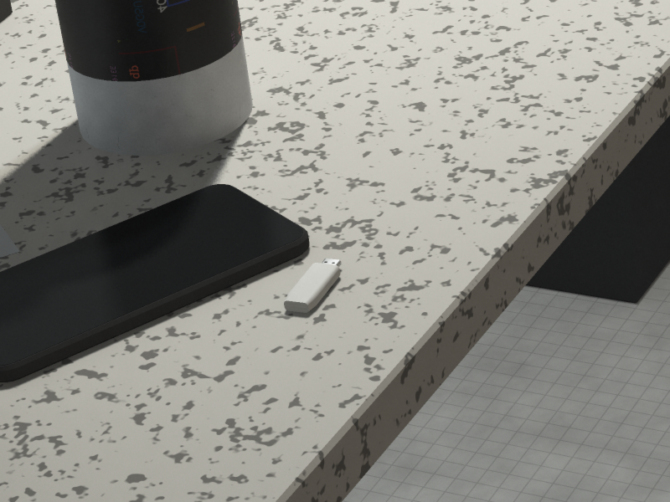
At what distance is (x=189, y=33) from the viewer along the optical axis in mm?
1079

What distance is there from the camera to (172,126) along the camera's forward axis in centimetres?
109.7

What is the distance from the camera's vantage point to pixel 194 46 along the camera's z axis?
3.553 feet

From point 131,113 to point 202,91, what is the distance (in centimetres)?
3.6

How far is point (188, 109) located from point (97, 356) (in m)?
0.191

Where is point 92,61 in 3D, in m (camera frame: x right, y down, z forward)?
(-0.117, -0.091, 1.088)

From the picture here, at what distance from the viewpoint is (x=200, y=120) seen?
1101 millimetres

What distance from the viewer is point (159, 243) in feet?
3.298

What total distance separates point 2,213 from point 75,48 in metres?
0.090

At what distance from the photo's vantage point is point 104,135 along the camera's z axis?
110.8 cm

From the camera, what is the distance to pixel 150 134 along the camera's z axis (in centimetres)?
109.8

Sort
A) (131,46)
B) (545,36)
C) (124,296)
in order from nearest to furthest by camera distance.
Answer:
(124,296) < (131,46) < (545,36)

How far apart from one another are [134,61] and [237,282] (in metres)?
0.153

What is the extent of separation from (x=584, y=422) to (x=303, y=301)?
1.263m

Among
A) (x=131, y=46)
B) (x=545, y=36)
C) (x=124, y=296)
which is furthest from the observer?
(x=545, y=36)

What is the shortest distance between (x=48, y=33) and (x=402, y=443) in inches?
39.60

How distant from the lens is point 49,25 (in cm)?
126.3

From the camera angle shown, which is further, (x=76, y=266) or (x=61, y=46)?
(x=61, y=46)

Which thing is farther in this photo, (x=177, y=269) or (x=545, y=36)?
(x=545, y=36)

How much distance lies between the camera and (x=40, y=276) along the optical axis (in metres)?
0.992

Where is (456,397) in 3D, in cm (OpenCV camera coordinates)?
(12.1, 14.6, 224.4)

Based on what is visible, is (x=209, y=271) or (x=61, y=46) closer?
(x=209, y=271)

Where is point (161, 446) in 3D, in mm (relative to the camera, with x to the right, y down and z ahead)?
(-67, 76, 877)
